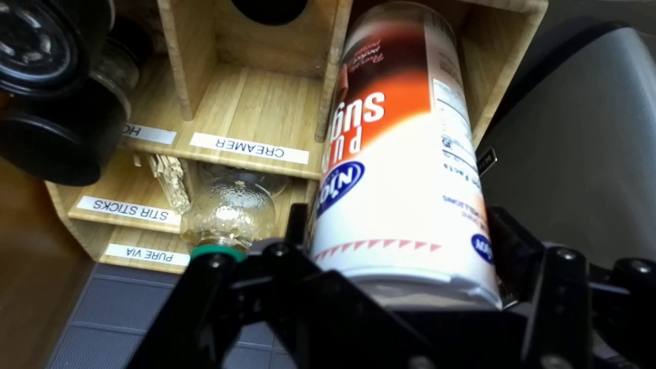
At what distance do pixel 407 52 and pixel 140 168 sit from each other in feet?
0.817

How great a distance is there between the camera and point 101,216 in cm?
30.4

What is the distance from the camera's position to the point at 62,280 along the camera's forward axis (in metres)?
0.337

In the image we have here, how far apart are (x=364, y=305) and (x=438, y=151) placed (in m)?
0.090

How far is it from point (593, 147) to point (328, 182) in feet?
0.576

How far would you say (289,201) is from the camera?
1.078 ft

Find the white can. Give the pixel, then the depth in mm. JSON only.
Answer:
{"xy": [394, 169], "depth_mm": 149}

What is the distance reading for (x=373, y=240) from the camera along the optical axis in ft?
0.422

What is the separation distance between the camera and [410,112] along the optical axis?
0.557 feet

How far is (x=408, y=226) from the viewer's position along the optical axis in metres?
0.131

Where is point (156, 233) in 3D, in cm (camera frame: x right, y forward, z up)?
(-17.6, 38.5, -5.0)

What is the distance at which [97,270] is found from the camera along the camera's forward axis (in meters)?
0.383

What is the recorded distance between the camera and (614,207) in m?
0.210

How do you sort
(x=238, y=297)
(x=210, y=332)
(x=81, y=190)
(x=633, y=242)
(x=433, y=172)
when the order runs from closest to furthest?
(x=210, y=332), (x=238, y=297), (x=433, y=172), (x=633, y=242), (x=81, y=190)

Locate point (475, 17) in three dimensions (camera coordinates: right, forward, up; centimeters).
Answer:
(10.1, 25.8, 11.5)

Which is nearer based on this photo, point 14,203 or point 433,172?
point 433,172

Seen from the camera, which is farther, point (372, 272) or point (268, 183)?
point (268, 183)

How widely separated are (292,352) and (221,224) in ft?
0.528

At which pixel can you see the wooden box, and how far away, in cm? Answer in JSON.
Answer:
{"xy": [253, 109], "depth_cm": 29.2}
